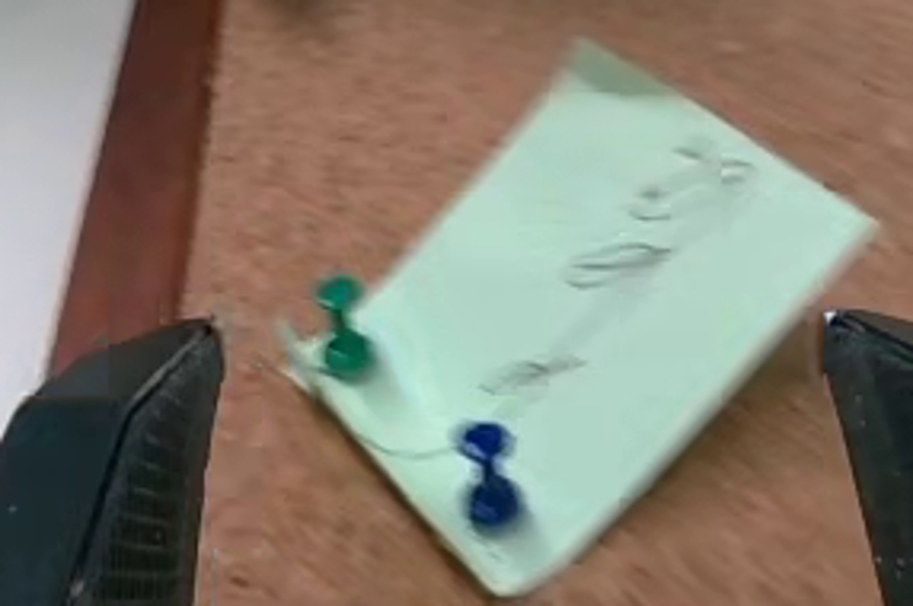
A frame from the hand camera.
In reality, the green note near (624, 259) is 0.07m wide.
